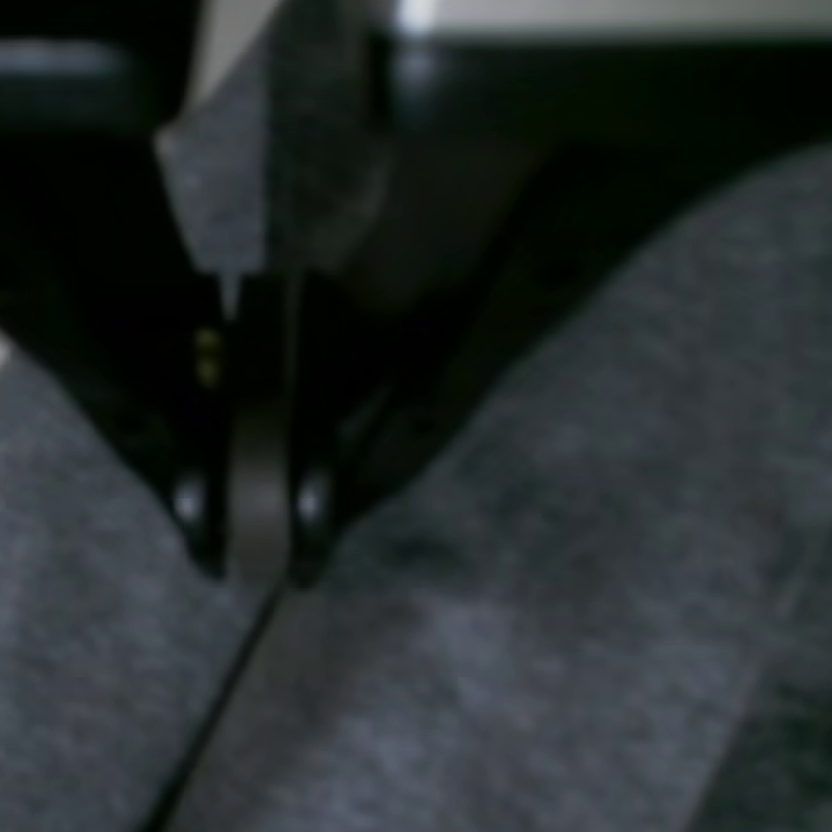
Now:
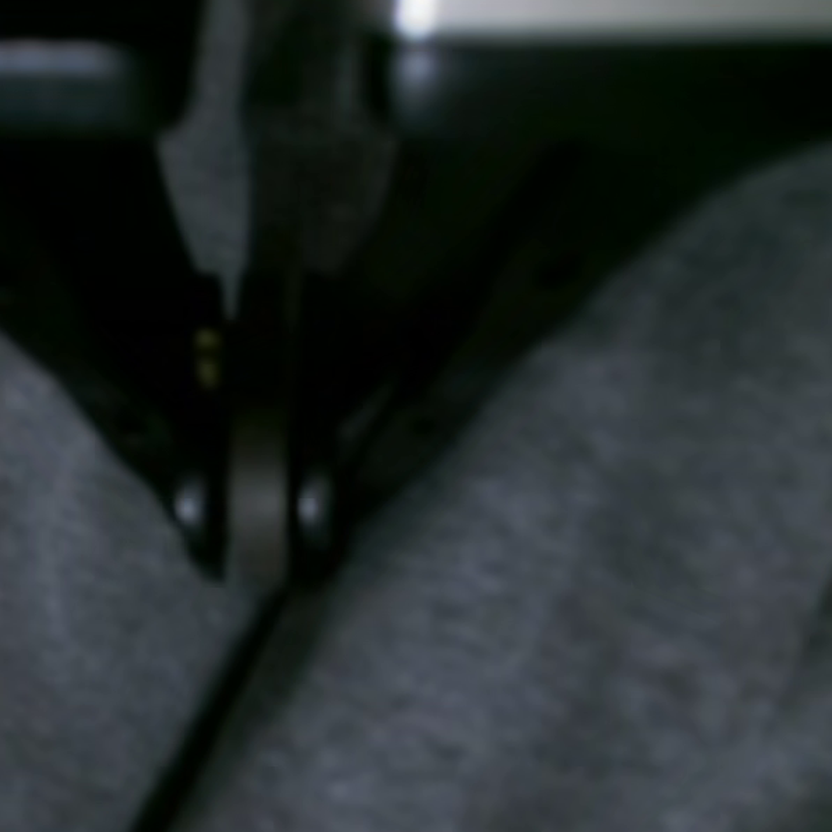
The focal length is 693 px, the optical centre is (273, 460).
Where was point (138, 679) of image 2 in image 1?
out of view
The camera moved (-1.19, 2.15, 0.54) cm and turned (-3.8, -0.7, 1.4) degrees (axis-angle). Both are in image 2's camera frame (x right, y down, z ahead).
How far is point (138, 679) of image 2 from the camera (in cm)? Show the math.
In image 1: out of view, so can't triangulate
Estimated depth ~ 12.3 cm
